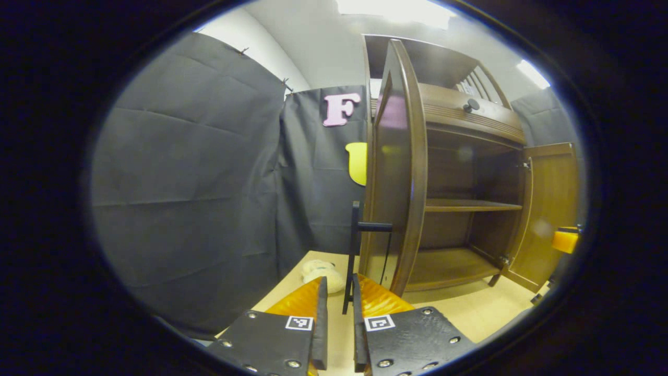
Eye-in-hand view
### What's the distance to the spot at (325, 128) from the camera position, in cm?
About 75.7 centimeters.

### The spot at (345, 139) and the spot at (331, 90): distance, in cm?
About 35.9 centimeters.

### How far is the spot at (291, 137) from me, looking through this camera, in cm?
About 76.6 centimeters.

### What's the depth of the spot at (345, 139) in this frame, in cm?
About 74.9 centimeters.

### From this vantage point, how far off is the spot at (342, 204), in cm?
About 74.4 centimeters.

### how far the spot at (291, 137) from the spot at (325, 128)
Give it in cm.
About 17.5 centimeters.

### The spot at (318, 222): less than 30 centimeters from camera?
No.

